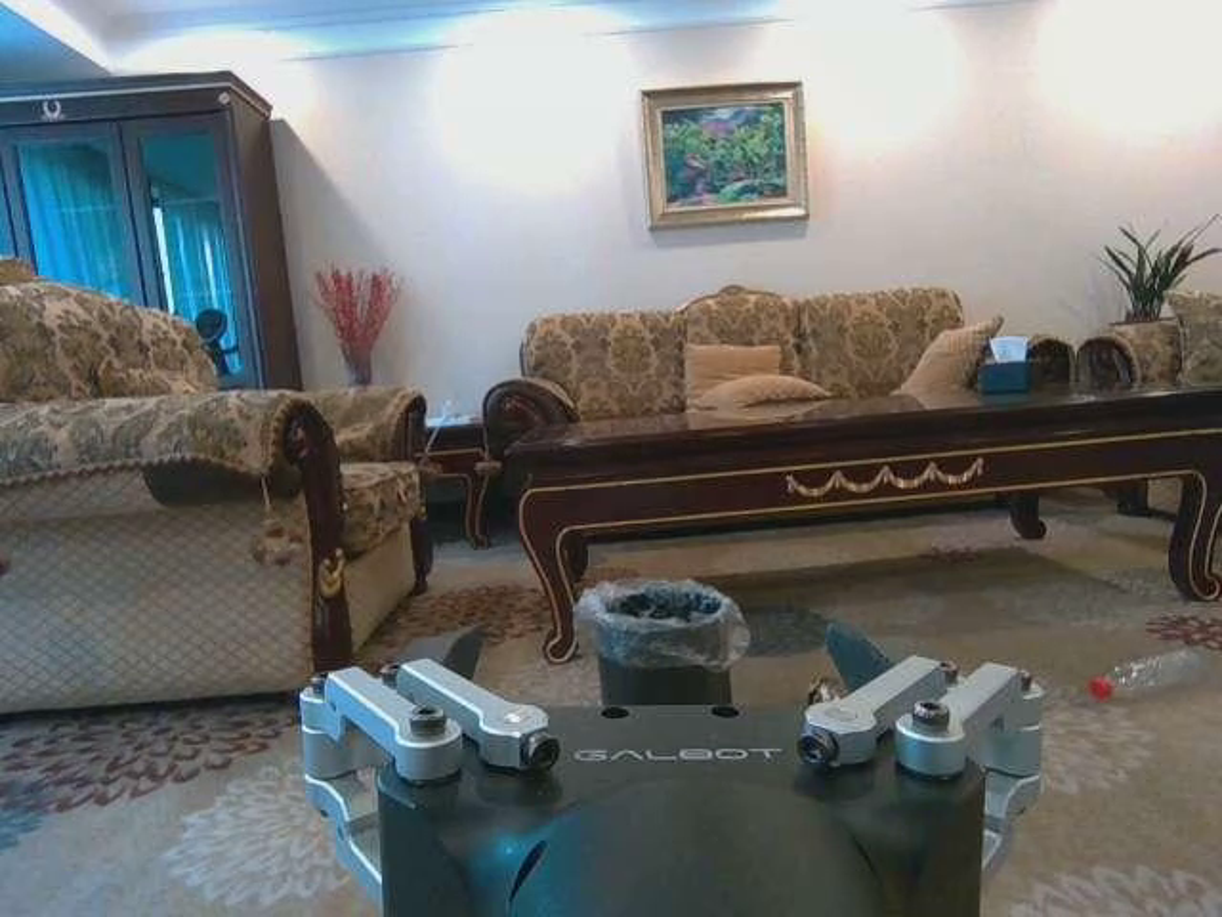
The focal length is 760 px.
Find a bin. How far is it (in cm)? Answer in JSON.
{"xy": [659, 637], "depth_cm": 114.4}
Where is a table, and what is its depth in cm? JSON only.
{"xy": [879, 474], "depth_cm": 172.5}
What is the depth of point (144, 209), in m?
3.25
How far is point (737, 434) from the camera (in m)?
1.67
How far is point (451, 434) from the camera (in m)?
3.00
